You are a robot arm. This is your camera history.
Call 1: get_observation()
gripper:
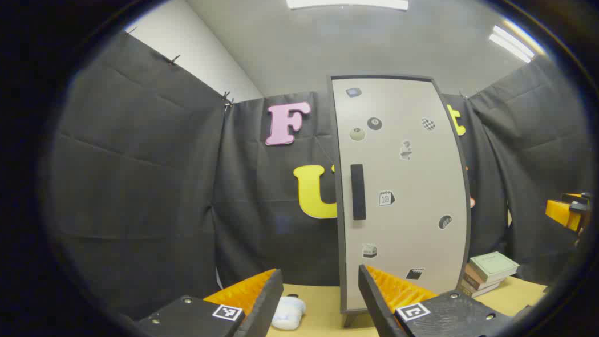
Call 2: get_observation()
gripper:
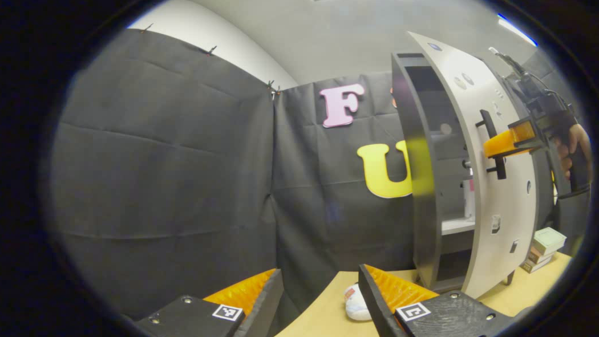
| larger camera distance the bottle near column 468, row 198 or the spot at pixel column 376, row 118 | The spot at pixel column 376, row 118 |
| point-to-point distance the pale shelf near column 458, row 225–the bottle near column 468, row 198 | 9.9 cm |
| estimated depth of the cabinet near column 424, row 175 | 45.7 cm |
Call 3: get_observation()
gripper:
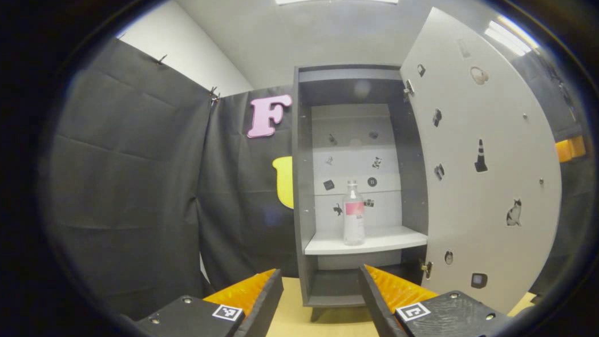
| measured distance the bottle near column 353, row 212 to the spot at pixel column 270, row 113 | 99.4 cm |
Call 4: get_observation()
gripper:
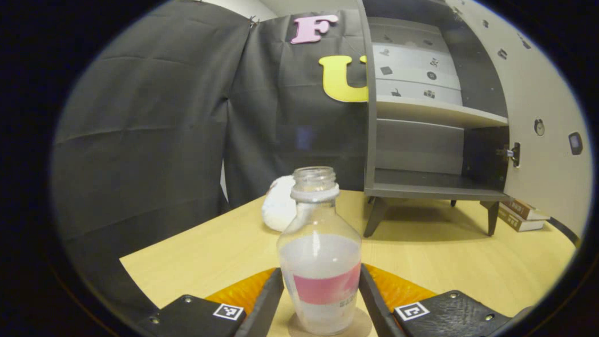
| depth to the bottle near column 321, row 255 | 10.0 cm |
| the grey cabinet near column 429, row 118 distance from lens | 40.6 cm |
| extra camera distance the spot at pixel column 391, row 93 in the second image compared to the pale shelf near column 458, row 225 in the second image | 66.0 cm |
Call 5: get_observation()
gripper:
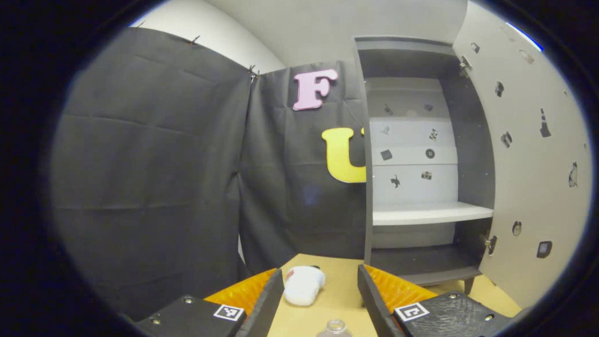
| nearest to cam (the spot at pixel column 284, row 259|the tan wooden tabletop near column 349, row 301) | The tan wooden tabletop near column 349, row 301 |
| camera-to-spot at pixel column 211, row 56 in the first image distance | 159.6 cm |
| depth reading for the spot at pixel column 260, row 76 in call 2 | 191.6 cm |
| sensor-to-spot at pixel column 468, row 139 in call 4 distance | 42.5 cm |
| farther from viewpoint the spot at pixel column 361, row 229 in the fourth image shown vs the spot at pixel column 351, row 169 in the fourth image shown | The spot at pixel column 351, row 169 in the fourth image shown |
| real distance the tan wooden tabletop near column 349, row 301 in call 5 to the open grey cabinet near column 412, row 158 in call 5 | 68.0 cm |
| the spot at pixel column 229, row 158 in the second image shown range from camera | 94.8 cm |
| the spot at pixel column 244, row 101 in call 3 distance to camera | 129.6 cm |
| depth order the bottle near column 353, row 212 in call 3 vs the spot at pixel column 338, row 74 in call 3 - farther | The spot at pixel column 338, row 74 in call 3 |
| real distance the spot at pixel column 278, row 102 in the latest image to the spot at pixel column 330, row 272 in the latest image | 122.3 cm |
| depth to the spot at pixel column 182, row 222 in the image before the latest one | 81.2 cm |
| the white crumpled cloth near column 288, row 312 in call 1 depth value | 46.0 cm |
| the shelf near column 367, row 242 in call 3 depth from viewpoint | 49.0 cm |
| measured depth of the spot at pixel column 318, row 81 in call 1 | 262.2 cm |
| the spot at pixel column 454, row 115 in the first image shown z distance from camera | 94.8 cm |
